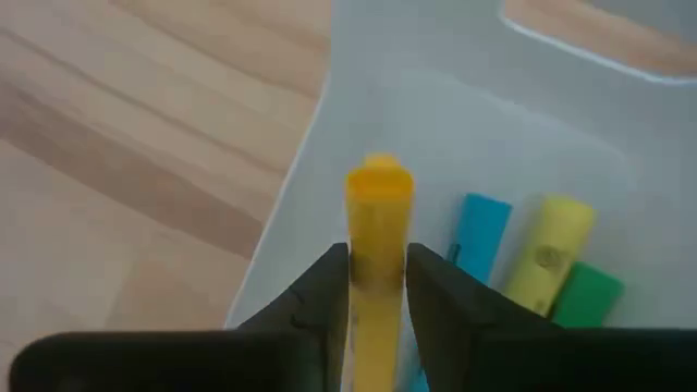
Is it an upward or downward move in the gripper's image to point at the orange-yellow marker at pixel <378, 235>?
up
